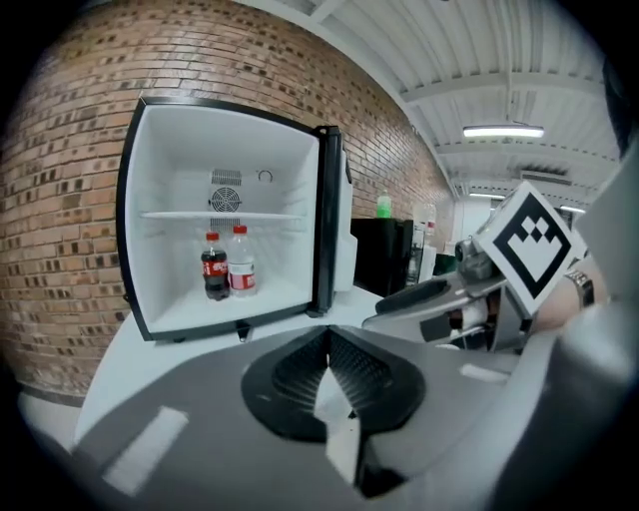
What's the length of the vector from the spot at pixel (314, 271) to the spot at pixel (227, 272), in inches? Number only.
8.6
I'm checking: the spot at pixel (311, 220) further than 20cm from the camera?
Yes.
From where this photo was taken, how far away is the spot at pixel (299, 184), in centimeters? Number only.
38.0
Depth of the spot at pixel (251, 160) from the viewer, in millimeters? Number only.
398
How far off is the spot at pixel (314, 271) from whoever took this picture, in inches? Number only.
15.5
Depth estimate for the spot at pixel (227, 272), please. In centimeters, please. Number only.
32.7
